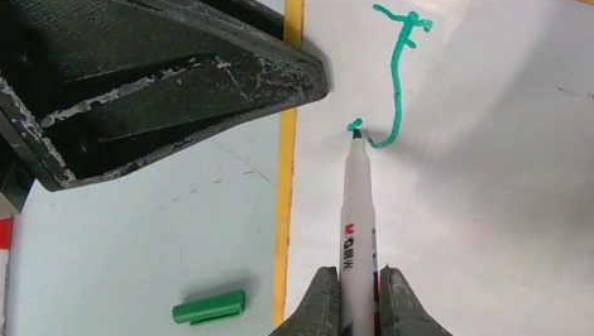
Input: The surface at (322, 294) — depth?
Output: approx. 115 millimetres
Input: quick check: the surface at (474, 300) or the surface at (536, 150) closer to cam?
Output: the surface at (536, 150)
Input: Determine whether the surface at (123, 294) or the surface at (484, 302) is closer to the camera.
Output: the surface at (484, 302)
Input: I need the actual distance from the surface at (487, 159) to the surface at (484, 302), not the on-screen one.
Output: approx. 64 millimetres
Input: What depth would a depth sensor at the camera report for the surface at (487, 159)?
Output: approx. 170 millimetres
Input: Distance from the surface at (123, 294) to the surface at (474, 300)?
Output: approx. 215 millimetres
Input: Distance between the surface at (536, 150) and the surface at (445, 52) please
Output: approx. 41 millimetres
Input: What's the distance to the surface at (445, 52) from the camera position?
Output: approx. 158 millimetres
